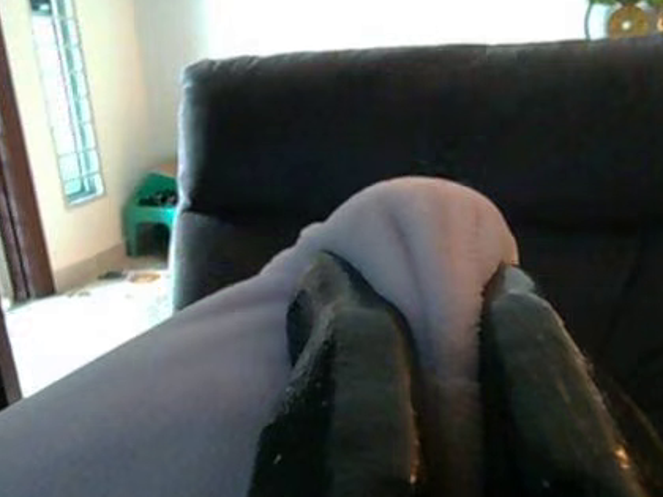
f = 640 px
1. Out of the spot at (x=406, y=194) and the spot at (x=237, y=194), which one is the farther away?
Ranking the spot at (x=406, y=194) and the spot at (x=237, y=194) by depth, the farther comes out as the spot at (x=237, y=194).
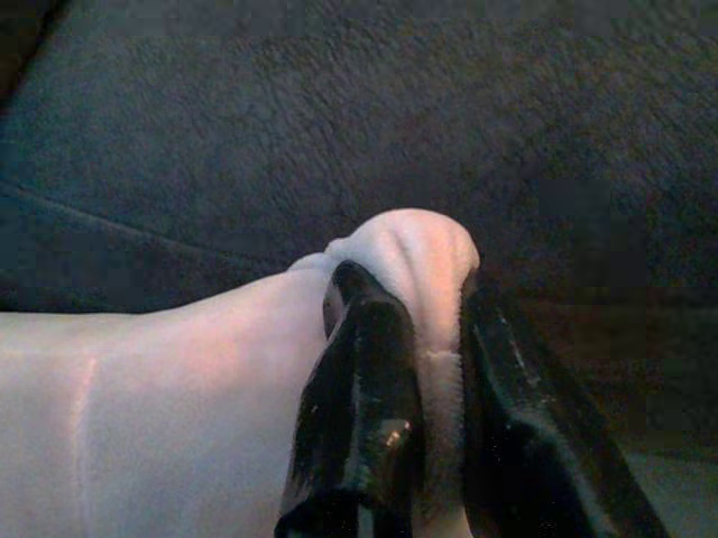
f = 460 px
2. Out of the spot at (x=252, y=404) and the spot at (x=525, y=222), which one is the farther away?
Ranking the spot at (x=252, y=404) and the spot at (x=525, y=222) by depth, the farther comes out as the spot at (x=525, y=222).
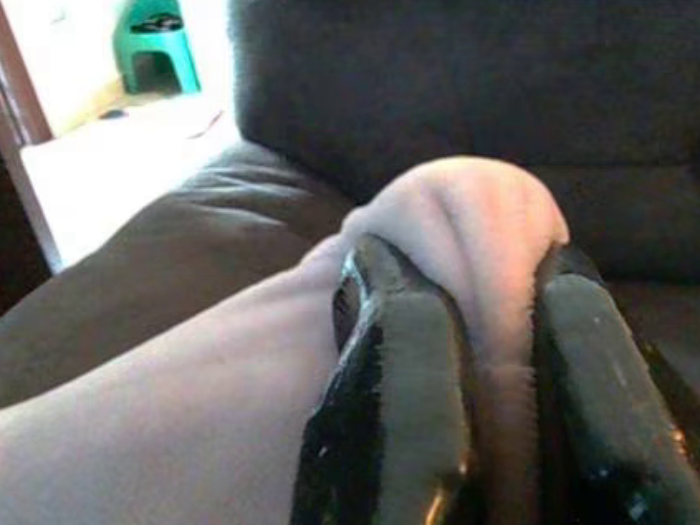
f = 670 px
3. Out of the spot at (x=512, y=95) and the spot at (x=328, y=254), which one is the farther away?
Ranking the spot at (x=512, y=95) and the spot at (x=328, y=254) by depth, the farther comes out as the spot at (x=512, y=95).
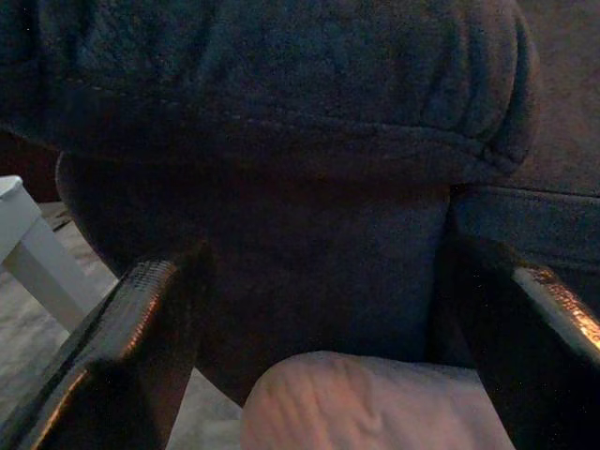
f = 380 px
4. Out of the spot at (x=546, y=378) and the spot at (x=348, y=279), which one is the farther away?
Ranking the spot at (x=546, y=378) and the spot at (x=348, y=279) by depth, the farther comes out as the spot at (x=348, y=279).
